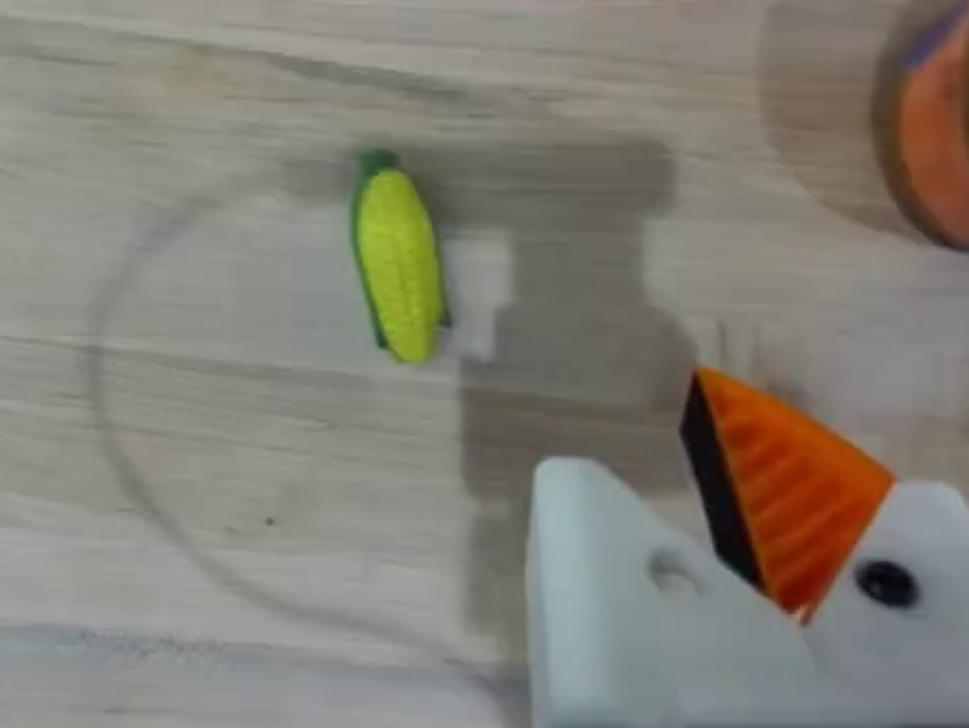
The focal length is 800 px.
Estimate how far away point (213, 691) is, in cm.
38.1
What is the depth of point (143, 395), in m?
0.374
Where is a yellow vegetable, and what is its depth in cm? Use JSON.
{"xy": [393, 229], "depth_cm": 33.6}
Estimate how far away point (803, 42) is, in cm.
38.4
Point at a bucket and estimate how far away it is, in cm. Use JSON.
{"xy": [943, 119], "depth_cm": 32.7}
